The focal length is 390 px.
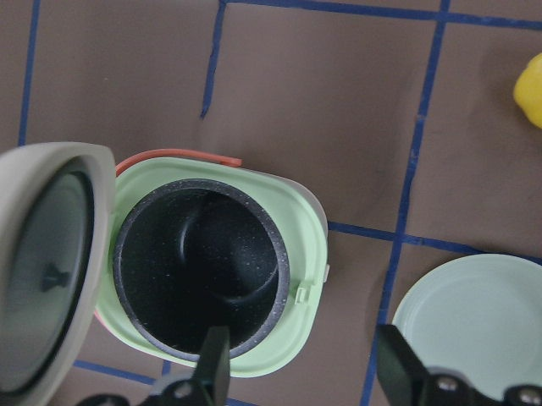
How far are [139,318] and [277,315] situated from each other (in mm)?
107

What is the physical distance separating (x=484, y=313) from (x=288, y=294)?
26.6cm

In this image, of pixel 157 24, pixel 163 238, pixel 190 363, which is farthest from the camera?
pixel 157 24

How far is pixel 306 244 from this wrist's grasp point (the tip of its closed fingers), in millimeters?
121

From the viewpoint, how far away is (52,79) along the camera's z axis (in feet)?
1.628

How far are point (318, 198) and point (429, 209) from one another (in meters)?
0.122

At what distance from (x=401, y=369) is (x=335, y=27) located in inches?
15.57

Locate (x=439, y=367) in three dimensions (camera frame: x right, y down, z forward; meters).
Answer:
(0.181, 0.185, 0.430)

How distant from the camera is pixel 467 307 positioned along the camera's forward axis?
42.2cm

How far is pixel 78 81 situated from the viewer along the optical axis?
490mm

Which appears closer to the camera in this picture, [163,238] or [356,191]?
[163,238]

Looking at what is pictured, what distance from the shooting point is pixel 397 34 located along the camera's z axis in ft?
1.384

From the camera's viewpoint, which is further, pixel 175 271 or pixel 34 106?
pixel 34 106

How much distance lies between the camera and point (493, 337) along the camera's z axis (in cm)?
42.1

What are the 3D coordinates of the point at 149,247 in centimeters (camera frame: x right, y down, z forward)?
(-10.8, 4.0, 33.5)

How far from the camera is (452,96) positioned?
417mm

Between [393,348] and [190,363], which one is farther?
[190,363]

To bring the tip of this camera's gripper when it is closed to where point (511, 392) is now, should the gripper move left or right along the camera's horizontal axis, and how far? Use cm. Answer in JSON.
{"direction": "right", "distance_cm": 5.2}

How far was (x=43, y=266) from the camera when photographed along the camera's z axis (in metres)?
0.252

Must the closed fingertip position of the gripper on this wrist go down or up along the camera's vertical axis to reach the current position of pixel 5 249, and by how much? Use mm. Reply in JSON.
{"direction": "up", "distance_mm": 35}

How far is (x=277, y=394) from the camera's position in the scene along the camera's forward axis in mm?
474

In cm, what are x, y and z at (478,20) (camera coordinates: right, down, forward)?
(21.2, -18.8, 40.7)

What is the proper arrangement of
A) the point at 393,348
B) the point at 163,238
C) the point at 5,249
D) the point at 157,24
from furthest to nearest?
the point at 157,24, the point at 163,238, the point at 5,249, the point at 393,348

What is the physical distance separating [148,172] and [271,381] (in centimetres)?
31.3

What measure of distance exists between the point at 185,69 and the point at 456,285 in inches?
15.46

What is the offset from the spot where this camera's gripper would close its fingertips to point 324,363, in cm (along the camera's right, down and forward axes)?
(4.7, 13.2, 30.2)

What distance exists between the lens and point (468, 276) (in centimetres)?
41.6
